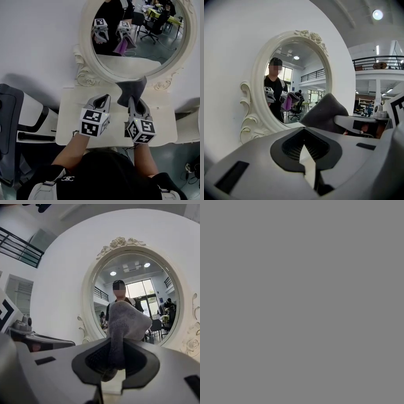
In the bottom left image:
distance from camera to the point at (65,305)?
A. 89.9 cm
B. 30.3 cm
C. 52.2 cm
C.

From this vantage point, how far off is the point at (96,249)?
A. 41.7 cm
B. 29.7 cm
A.

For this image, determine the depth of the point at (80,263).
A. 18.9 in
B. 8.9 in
A.

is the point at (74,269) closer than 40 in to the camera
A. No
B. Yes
B.

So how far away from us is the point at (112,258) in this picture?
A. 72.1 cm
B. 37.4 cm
B.

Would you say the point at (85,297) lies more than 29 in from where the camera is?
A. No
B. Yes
A.

